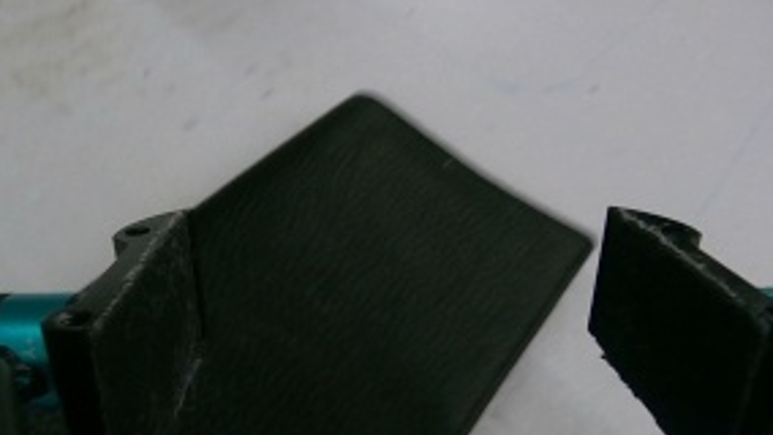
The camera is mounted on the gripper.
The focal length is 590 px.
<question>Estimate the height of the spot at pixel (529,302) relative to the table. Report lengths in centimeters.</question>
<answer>Around 1.5 cm.</answer>
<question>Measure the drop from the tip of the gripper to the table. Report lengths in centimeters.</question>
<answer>Around 5.1 cm.</answer>
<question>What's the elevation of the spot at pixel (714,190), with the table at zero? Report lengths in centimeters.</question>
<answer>Around 0.0 cm.</answer>
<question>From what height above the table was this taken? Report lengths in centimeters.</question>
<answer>Around 14.6 cm.</answer>
